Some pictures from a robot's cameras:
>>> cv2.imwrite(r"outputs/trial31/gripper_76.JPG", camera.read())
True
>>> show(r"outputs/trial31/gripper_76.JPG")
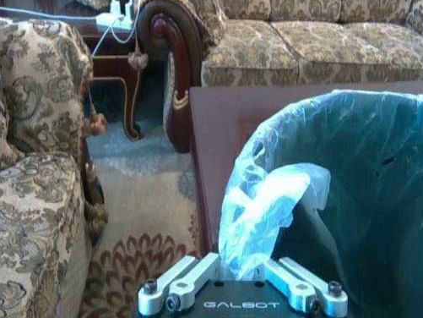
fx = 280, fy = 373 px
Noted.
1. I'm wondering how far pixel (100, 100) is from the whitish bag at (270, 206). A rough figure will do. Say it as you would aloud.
one thousand six hundred twenty-six millimetres
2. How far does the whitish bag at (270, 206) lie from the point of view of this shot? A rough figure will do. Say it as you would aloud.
one hundred fifty-one millimetres
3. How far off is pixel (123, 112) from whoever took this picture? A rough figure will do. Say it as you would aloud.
one thousand five hundred fifty millimetres
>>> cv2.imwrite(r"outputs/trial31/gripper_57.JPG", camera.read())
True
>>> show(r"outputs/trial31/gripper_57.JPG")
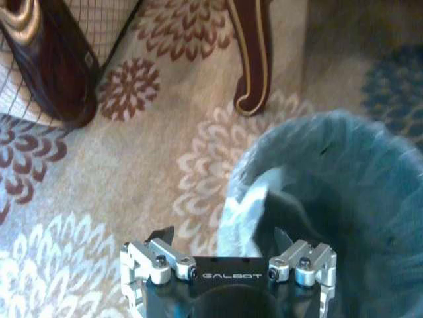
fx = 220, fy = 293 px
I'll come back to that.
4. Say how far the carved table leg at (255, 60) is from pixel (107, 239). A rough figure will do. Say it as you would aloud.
four hundred sixty-seven millimetres
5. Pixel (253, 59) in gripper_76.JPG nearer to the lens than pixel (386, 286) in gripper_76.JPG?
no
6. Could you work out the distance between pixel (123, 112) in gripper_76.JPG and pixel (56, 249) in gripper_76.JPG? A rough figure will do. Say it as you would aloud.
nine hundred sixty-one millimetres
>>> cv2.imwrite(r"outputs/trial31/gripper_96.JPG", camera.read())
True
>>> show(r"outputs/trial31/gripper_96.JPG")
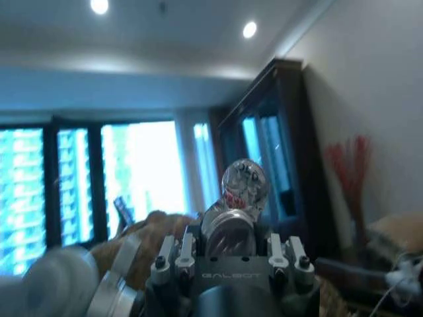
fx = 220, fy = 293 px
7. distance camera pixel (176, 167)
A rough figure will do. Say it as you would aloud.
three thousand six millimetres
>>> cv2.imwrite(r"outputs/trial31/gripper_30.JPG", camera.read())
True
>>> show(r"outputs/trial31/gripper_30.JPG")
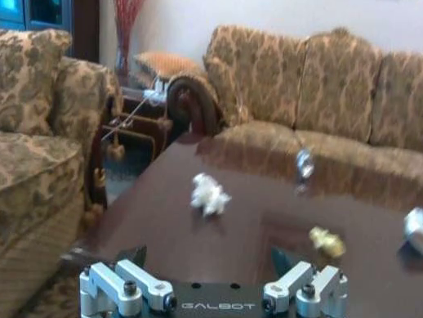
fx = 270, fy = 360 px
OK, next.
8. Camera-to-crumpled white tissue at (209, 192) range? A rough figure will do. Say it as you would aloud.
five hundred ninety-five millimetres
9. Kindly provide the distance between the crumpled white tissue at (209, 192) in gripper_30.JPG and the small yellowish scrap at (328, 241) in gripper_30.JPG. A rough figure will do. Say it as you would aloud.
two hundred fifty-two millimetres
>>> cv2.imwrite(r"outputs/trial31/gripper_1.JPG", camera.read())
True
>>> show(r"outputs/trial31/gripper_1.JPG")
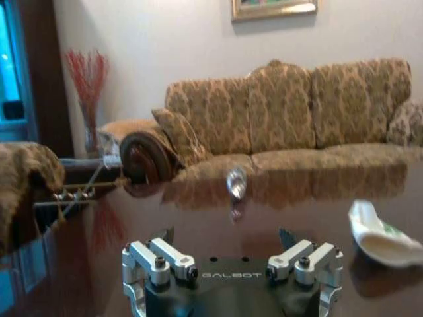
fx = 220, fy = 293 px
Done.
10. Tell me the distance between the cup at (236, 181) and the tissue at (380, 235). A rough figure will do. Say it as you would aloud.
three hundred fifty-two millimetres
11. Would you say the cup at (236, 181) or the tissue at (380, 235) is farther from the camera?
the cup
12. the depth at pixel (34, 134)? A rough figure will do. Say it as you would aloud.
one thousand nine hundred one millimetres
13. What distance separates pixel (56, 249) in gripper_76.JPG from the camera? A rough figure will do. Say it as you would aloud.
six hundred sixty-seven millimetres
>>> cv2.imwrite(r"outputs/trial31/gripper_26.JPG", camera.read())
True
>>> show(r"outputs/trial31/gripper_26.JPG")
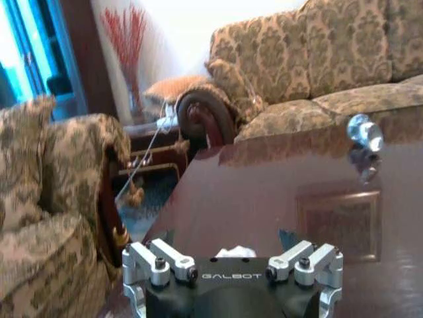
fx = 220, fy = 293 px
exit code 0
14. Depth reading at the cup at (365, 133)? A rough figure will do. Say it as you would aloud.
five hundred millimetres
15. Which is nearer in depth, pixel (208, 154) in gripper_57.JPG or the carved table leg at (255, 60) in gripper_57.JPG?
the carved table leg at (255, 60) in gripper_57.JPG
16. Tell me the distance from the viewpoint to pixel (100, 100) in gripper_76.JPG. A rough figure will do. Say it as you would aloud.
one thousand six hundred four millimetres
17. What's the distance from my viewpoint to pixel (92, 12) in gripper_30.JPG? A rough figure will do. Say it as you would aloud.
two thousand three hundred sixty-five millimetres
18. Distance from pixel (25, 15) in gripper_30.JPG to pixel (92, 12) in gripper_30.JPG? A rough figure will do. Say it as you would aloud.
five hundred fifty-seven millimetres
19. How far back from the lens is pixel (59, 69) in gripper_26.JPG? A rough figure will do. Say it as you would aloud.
one thousand eight hundred ninety-two millimetres
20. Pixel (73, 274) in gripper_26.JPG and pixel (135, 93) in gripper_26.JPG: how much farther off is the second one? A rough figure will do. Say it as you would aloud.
one thousand three hundred sixty millimetres
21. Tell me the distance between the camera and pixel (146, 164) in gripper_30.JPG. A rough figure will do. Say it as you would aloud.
one thousand eight hundred thirty millimetres
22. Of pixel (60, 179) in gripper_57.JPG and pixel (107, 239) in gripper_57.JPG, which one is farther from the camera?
pixel (60, 179) in gripper_57.JPG
